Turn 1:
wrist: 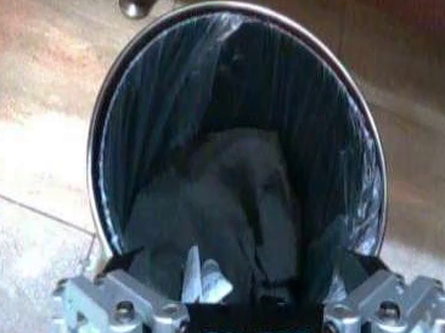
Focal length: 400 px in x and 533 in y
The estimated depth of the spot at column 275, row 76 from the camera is 39.5 cm.
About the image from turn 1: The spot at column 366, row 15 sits 73.6 cm from the camera.
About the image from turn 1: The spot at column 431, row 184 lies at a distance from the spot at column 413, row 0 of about 25.9 cm.
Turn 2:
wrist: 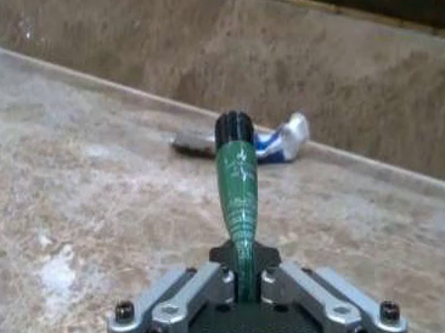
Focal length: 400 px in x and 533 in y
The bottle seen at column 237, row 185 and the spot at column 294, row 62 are 29.3 cm apart.
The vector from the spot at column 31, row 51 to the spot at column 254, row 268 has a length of 54.9 cm.
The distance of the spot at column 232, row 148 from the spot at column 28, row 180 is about 17.7 cm.
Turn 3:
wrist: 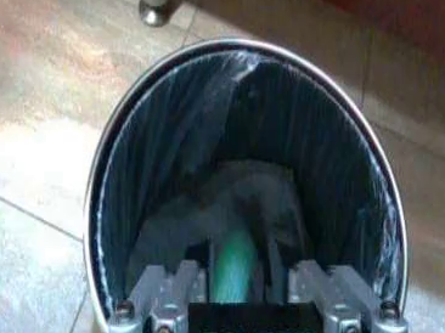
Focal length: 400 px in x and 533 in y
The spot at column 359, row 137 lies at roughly 31.7 cm from the camera.
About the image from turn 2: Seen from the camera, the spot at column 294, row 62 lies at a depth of 48.6 cm.
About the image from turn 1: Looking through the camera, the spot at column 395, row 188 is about 62.1 cm away.
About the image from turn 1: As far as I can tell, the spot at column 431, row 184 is 63.3 cm from the camera.
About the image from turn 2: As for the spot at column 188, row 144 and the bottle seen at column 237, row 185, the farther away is the spot at column 188, row 144.
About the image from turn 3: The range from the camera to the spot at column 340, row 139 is 33.7 cm.
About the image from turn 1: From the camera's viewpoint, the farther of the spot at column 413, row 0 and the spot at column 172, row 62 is the spot at column 413, row 0.
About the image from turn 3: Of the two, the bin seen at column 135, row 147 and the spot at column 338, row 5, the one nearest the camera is the bin seen at column 135, row 147.
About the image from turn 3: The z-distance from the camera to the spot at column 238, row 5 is 67.1 cm.
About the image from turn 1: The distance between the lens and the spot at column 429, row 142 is 66.0 cm.
